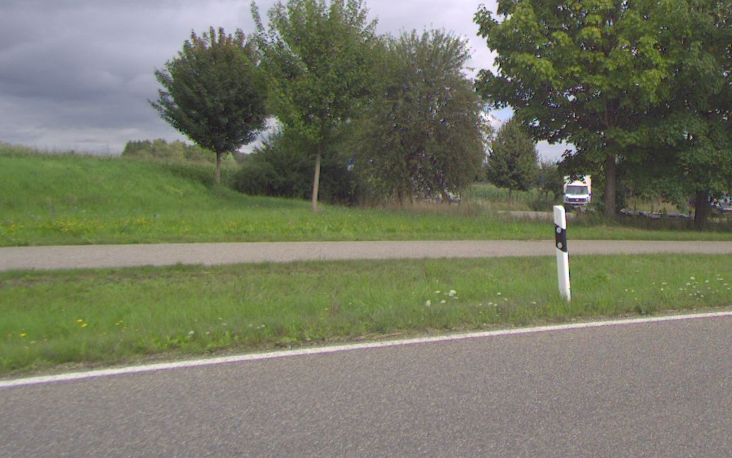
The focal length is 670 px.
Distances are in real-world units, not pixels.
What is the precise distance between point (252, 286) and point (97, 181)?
13775 millimetres

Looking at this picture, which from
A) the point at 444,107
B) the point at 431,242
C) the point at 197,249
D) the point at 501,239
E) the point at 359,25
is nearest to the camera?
the point at 197,249

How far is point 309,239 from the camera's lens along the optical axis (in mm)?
11426

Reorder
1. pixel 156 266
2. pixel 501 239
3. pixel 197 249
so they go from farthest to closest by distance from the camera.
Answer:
pixel 501 239, pixel 197 249, pixel 156 266

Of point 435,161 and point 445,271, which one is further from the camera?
point 435,161

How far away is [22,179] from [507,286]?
15395 millimetres

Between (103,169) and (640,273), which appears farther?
(103,169)

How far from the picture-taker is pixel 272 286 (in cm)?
813

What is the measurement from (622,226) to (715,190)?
5.22 m

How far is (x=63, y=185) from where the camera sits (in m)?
19.0

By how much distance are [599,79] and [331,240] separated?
26.3 ft

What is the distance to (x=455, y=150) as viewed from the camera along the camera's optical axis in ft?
94.1

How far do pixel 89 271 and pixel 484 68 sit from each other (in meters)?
13.3

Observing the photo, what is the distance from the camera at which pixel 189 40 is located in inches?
1177

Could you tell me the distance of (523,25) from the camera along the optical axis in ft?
53.0

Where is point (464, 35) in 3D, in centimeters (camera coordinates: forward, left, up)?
(3036, -455, 866)

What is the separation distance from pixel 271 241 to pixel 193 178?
14.0m

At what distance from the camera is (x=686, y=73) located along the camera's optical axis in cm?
1766

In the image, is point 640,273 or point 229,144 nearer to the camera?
point 640,273

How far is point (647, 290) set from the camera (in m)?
6.90

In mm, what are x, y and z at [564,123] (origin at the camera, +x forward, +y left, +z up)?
(18389, -5649, 2895)

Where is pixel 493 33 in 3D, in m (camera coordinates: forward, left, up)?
(16.89, -3.32, 4.91)

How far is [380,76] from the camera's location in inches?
863
